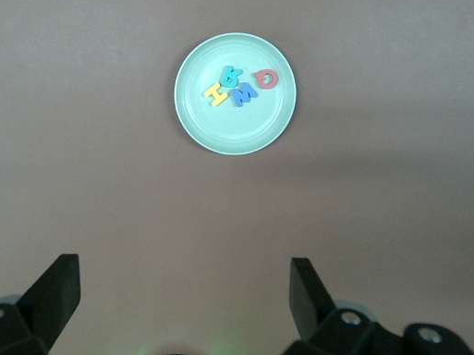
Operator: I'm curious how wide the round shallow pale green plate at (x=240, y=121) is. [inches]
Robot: It measures about 7.8 in.
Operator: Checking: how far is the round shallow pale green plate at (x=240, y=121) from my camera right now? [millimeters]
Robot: About 614 mm from the camera.
